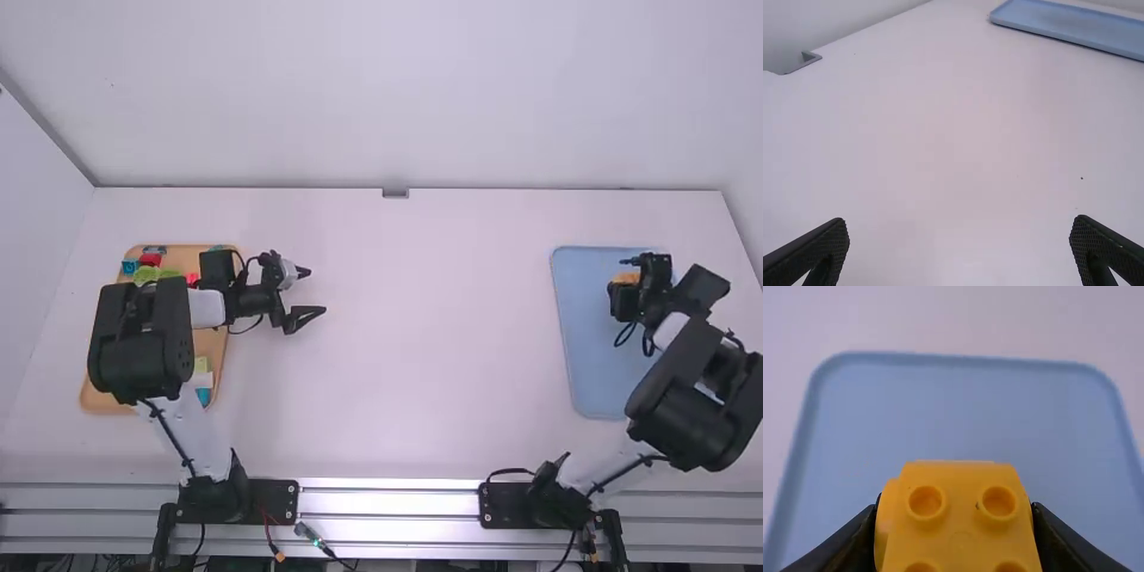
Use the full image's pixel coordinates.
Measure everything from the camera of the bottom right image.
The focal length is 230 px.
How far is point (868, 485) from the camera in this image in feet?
0.569

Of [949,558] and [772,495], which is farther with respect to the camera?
[772,495]

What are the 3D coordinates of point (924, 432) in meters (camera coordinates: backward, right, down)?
(-0.192, -0.025, 0.001)

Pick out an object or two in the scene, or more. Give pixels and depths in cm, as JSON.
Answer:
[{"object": "tray", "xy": [960, 411], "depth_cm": 20.2}, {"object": "assembly", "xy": [961, 519], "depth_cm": 6.8}]

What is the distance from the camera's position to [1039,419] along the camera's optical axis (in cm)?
20.5

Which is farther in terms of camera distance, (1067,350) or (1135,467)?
(1067,350)

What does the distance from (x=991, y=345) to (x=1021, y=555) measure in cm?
20.9

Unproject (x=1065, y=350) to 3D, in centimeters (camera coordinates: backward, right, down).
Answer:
(-24.0, 11.6, -8.3)

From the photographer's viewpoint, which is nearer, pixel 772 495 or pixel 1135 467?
pixel 772 495

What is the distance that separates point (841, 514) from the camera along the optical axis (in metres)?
0.164

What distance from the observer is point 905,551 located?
0.205ft

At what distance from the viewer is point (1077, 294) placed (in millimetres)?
275

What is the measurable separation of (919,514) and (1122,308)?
336 millimetres

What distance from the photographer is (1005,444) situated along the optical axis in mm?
194

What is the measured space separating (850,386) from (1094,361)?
9.45 inches

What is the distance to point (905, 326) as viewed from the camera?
236 millimetres

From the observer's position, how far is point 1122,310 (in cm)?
27.1
